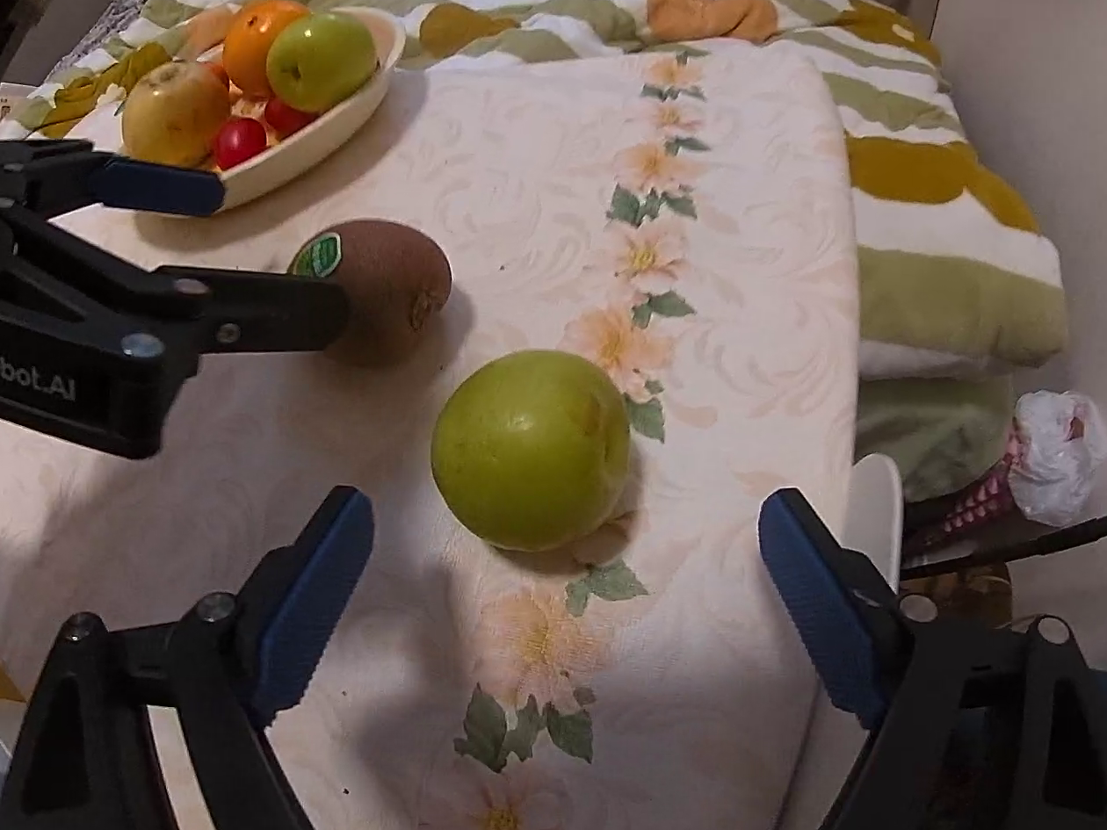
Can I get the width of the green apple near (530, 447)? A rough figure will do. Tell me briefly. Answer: I'd put it at 5 cm.
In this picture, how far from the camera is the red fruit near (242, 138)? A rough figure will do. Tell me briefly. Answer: About 23 cm.
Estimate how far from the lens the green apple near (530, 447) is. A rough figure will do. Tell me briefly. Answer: I'd say 12 cm.
